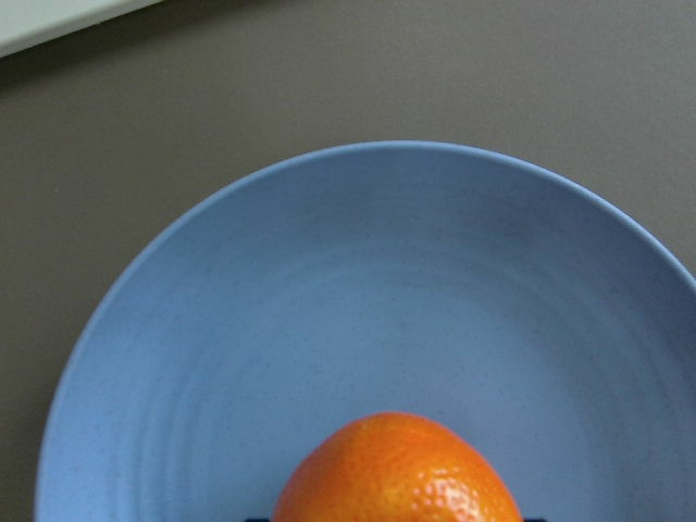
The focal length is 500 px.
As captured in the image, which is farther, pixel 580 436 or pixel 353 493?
pixel 580 436

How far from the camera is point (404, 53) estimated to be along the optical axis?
20.0 cm

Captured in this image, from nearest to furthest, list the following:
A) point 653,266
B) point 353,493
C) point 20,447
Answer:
point 353,493 < point 653,266 < point 20,447

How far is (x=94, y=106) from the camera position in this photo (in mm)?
202

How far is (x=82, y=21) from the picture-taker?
198mm

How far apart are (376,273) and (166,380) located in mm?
84

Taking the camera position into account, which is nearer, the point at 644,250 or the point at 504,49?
the point at 644,250

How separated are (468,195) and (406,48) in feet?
0.23

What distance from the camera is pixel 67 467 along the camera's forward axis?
0.16m

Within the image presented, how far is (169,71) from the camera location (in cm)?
20.2

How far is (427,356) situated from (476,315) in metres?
0.02

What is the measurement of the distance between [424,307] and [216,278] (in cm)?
7.6

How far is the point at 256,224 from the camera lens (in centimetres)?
17.4

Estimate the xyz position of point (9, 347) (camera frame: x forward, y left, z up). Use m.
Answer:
(0.193, 0.131, -0.034)

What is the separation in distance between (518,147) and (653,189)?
53 millimetres

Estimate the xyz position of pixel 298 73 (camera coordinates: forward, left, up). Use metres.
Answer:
(0.200, 0.020, 0.074)

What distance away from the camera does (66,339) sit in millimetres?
192

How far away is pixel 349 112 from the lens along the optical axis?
0.20 metres

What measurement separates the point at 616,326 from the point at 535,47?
0.365 ft

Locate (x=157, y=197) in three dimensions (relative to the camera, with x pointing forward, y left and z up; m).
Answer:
(0.197, 0.075, 0.024)

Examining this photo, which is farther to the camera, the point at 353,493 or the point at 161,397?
the point at 161,397

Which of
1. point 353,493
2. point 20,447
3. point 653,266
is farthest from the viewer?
point 20,447

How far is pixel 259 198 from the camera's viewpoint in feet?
0.56
